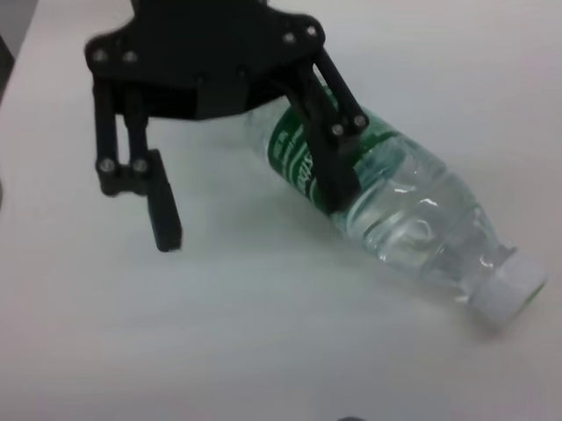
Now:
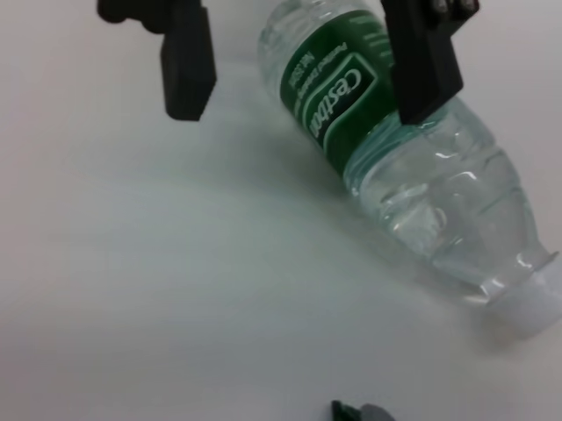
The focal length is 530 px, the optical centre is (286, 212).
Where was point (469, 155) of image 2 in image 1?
[425, 186]
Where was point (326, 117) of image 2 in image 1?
[307, 178]
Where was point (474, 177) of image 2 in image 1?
[432, 202]
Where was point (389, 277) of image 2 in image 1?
[391, 295]
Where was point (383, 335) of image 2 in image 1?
[394, 345]
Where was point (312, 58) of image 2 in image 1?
[286, 134]
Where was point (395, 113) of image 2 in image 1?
[359, 165]
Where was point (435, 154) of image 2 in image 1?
[396, 191]
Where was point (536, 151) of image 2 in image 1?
[501, 156]
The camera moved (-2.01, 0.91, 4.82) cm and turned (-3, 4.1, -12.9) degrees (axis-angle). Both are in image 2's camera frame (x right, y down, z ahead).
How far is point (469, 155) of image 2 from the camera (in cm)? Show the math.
Match in image 1: (425, 186)
Lens distortion: small
Without the rotation = (425, 186) rotated by (3, -4.1, 12.9) degrees = (391, 186)
Shift in x = 391 - 469 = -78 px
Pixels from centre = 391 - 286 = 105 px
Depth = (focal length * move right - pixels from centre * move ahead) / shift = (530 * (-2.01) - 105 * 4.82) / (-78) = (-1065.3 - 506.1) / (-78) = -1571.4 / (-78) = 20.1 cm
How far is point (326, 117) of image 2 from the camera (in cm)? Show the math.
Match in image 1: (307, 178)
Lens distortion: small
Without the rotation = (307, 178) rotated by (3, -4.1, 12.9) degrees = (280, 152)
Shift in x = 280 - 326 = -46 px
Pixels from centre = 280 - 286 = -6 px
Depth = (focal length * move right - pixels from centre * move ahead) / shift = (530 * (-2.01) - (-6) * 4.82) / (-46) = (-1065.3 - (-28.92)) / (-46) = -1036.38 / (-46) = 22.5 cm
